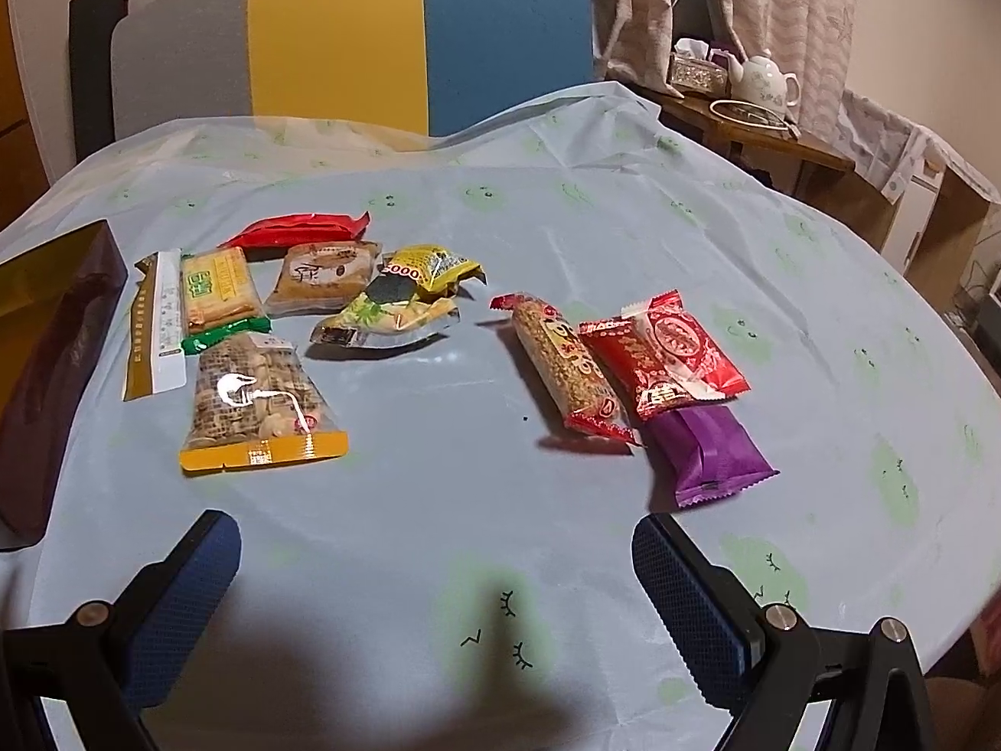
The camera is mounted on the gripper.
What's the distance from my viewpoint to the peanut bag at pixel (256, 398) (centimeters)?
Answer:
The peanut bag at pixel (256, 398) sits about 21.1 cm away.
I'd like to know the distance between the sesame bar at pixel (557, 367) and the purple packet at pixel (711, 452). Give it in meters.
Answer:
0.086 m or so.
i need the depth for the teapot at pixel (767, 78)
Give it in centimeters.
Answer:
About 72.3 cm.
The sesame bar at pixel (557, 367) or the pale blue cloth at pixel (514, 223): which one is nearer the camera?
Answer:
Looks like the sesame bar.
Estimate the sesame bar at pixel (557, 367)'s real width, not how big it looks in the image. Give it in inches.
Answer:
Around 1.1 in across.
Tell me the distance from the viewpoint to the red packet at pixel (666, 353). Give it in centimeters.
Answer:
Maybe 24.6 cm.
